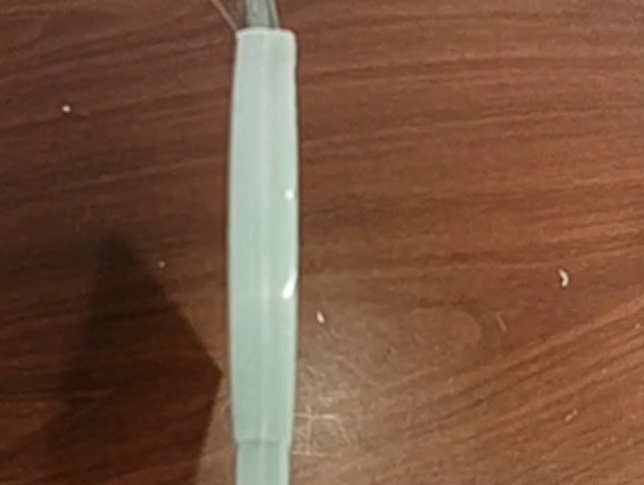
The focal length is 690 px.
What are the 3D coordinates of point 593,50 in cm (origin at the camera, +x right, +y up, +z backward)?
(17.6, 12.3, -40.9)

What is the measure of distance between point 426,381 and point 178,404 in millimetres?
108

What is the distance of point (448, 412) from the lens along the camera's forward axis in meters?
0.293

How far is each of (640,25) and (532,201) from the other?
0.638ft

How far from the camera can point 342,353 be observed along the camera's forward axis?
0.958 feet

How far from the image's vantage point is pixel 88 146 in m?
0.301

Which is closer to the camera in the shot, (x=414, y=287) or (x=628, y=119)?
(x=414, y=287)

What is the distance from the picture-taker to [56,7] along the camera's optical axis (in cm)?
32.7

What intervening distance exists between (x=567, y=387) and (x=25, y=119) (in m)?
0.287

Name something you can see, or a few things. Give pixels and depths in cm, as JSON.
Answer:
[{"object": "mint-green hand brush", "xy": [264, 242], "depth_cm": 9.7}]

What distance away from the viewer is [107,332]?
0.889 feet

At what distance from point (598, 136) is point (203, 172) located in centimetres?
22.9

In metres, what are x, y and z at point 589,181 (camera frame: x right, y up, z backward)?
(0.149, 0.035, -0.364)

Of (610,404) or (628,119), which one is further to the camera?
(628,119)

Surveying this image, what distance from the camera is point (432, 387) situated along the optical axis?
0.970 ft

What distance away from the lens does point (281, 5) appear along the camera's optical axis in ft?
1.179

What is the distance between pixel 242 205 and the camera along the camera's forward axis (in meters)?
0.098

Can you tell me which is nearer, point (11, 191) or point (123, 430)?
point (123, 430)
